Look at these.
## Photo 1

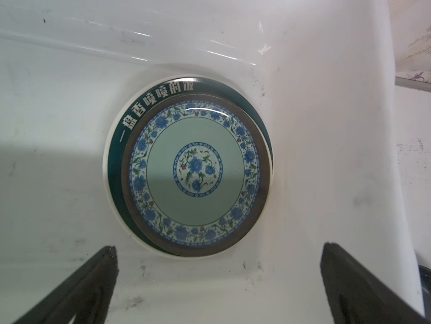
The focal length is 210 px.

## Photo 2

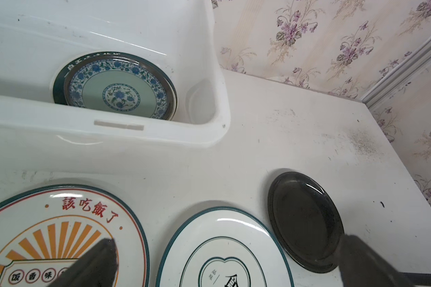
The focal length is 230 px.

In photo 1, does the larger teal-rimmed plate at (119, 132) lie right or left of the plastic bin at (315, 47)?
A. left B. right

A. left

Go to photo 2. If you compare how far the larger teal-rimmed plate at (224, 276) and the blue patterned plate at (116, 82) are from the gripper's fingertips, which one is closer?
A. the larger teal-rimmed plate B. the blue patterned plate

A. the larger teal-rimmed plate

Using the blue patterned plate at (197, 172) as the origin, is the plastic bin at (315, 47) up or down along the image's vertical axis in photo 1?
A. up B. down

A. up

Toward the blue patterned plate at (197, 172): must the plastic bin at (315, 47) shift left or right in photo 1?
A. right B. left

B. left

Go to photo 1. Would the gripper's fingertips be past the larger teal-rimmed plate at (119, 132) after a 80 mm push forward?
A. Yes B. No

B. No

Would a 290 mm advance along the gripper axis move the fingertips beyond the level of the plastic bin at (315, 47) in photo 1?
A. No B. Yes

B. Yes

